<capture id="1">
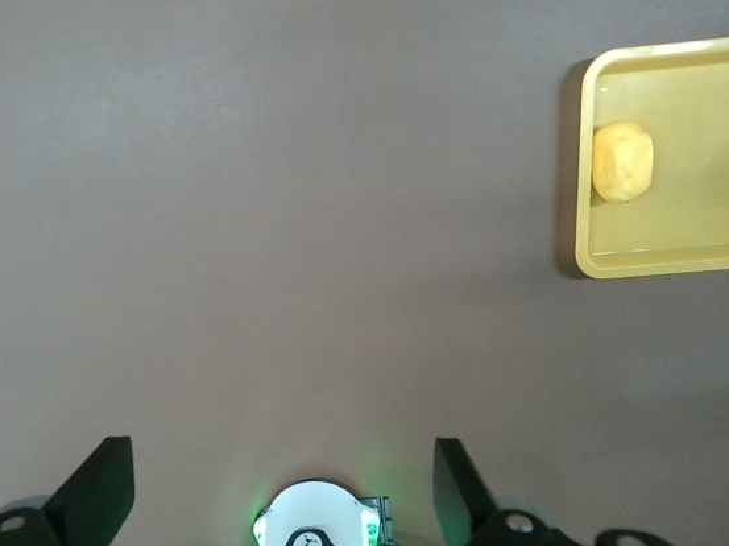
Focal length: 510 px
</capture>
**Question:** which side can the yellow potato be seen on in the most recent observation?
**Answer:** Right.

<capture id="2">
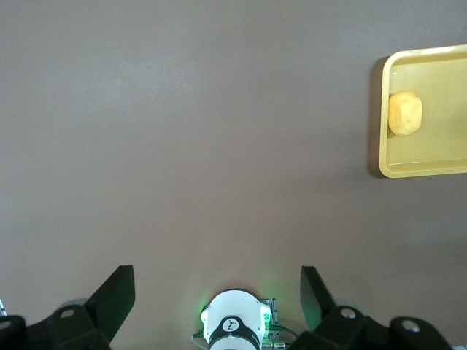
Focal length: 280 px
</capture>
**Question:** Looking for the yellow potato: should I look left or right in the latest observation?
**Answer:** Right.

